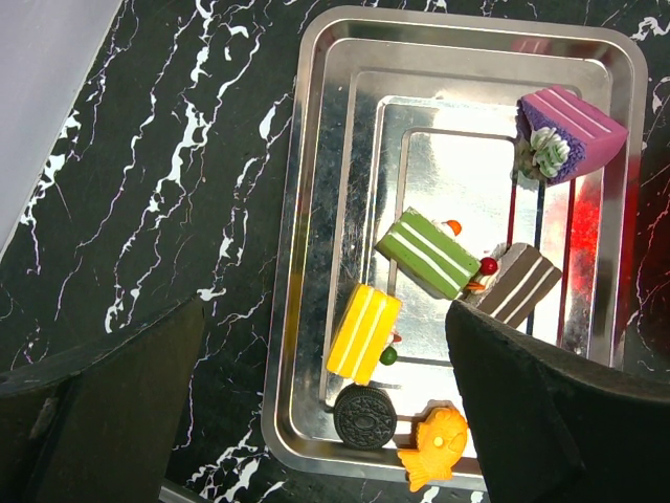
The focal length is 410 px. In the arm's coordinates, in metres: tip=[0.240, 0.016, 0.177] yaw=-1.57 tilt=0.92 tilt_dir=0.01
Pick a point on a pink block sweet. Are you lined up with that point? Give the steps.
Pink block sweet: at (576, 138)
Going straight down, the gripper lands at: (328, 289)
Gap right in the image ~ 0.161 m
Gap up in the image ~ 0.101 m
Image right, in the arm's axes = (cos(yaw), sin(yaw)) = (cos(-1.57), sin(-1.57)) = (0.001, -1.000)
Image up, in the arm's axes = (-sin(yaw), cos(yaw)) = (1.000, 0.001)
Move = gap right * image right + gap up * image up = 0.161 * (0.001, -1.000) + 0.101 * (1.000, 0.001) = (0.101, -0.161) m
New position = tip + move = (0.240, 0.016) + (0.101, -0.161) = (0.341, -0.145) m
Length of the move = sqrt(0.101**2 + (-0.161)**2) = 0.190 m
Lined up (within 0.02 m)? 0.190 >= 0.02, so no
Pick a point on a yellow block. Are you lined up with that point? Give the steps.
Yellow block: at (371, 314)
Going straight down, the gripper lands at: (328, 289)
Gap right in the image ~ 0.029 m
Gap up in the image ~ -0.016 m
Image right, in the arm's axes = (cos(yaw), sin(yaw)) = (cos(-1.57), sin(-1.57)) = (0.001, -1.000)
Image up, in the arm's axes = (-sin(yaw), cos(yaw)) = (1.000, 0.001)
Move = gap right * image right + gap up * image up = 0.029 * (0.001, -1.000) + (-0.016) * (1.000, 0.001) = (-0.016, -0.029) m
New position = tip + move = (0.240, 0.016) + (-0.016, -0.029) = (0.224, -0.013) m
Length of the move = sqrt((-0.016)**2 + (-0.029)**2) = 0.033 m
Lined up (within 0.02 m)? 0.033 >= 0.02, so no
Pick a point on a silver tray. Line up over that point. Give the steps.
Silver tray: at (408, 94)
Going straight down, the gripper lands at: (328, 289)
Gap right in the image ~ 0.060 m
Gap up in the image ~ 0.150 m
Image right, in the arm's axes = (cos(yaw), sin(yaw)) = (cos(-1.57), sin(-1.57)) = (0.001, -1.000)
Image up, in the arm's axes = (-sin(yaw), cos(yaw)) = (1.000, 0.001)
Move = gap right * image right + gap up * image up = 0.060 * (0.001, -1.000) + 0.150 * (1.000, 0.001) = (0.150, -0.060) m
New position = tip + move = (0.240, 0.016) + (0.150, -0.060) = (0.390, -0.044) m
Length of the move = sqrt(0.150**2 + (-0.060)**2) = 0.162 m
Lined up already (within 0.02 m)? 0.162 >= 0.02, so no
